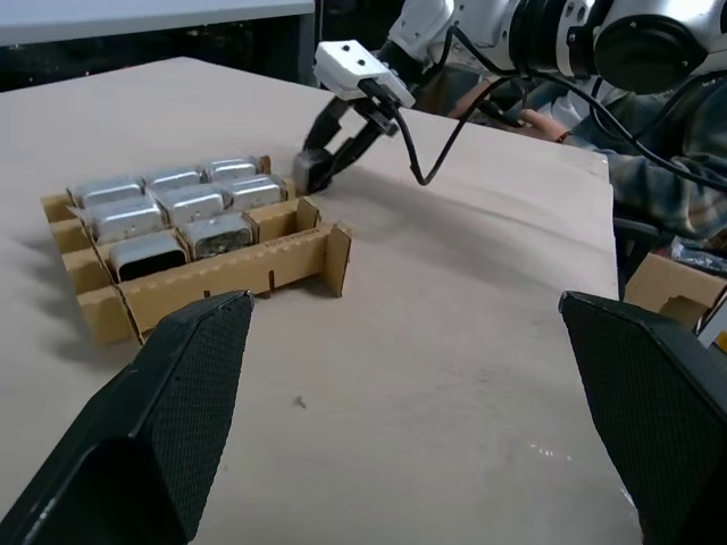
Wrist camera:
Need depth of the tray located at (x=227, y=274) from the camera. Use cm.
27.5 cm
Is point (x=473, y=210) less than 30 cm out from the lens?
no
How far is point (x=391, y=335) from where the picture was taken (cm)?
29.1 cm
How far does point (x=460, y=186) lie from the point of view of this shot (cm)?
49.0 cm
Point (x=545, y=276) vs point (x=674, y=433), which is nearer the lens?
point (x=674, y=433)
Find the depth of point (x=242, y=219). Use cm.
30.6 cm
What's the distance from my viewpoint to point (x=267, y=220) (cm)?
32.5 cm
